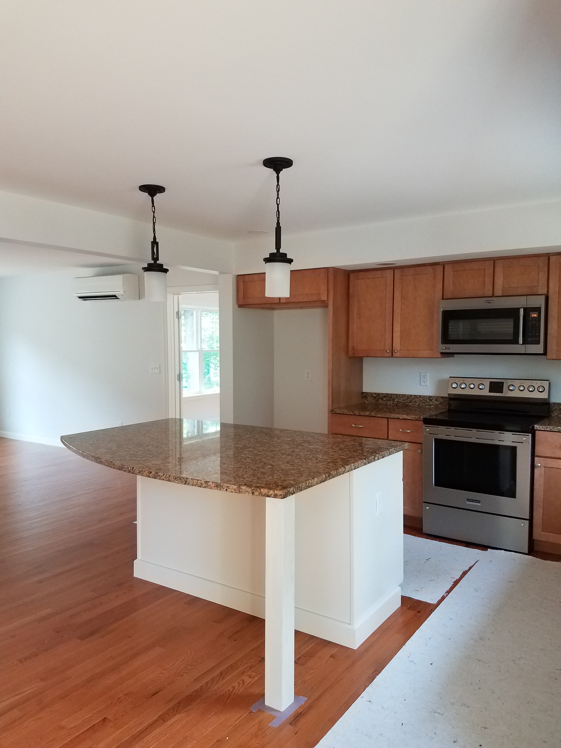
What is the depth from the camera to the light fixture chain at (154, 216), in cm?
347.3
